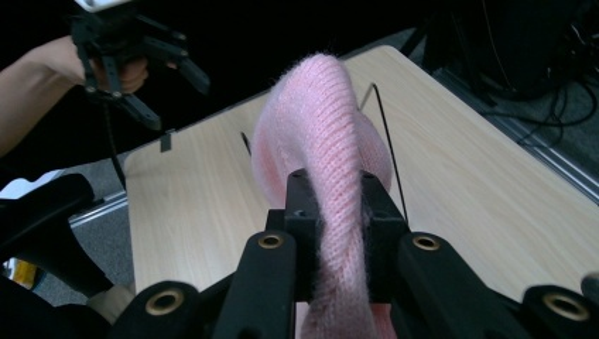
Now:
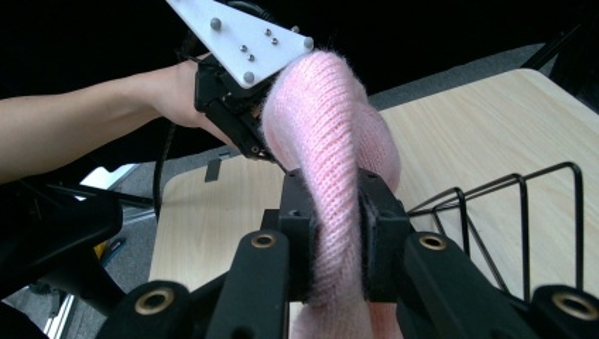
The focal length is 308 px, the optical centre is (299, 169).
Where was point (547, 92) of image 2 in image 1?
[399, 61]
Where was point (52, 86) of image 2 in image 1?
out of view
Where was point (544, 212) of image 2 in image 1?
[397, 134]
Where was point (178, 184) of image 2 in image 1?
[137, 157]
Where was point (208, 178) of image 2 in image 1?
[163, 149]
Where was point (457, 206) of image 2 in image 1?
hidden
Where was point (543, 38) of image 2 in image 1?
[413, 24]
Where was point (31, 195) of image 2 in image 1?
out of view
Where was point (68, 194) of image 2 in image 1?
out of view
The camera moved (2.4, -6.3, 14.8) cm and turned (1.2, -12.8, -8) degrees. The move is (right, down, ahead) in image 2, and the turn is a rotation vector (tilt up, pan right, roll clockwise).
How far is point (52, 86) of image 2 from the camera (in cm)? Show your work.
Same point in image 1: out of view, so can't triangulate
Estimated depth ≈ 87.9 cm
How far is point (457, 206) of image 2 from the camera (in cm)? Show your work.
Same point in image 1: hidden, so can't triangulate
Estimated depth ≈ 34.6 cm
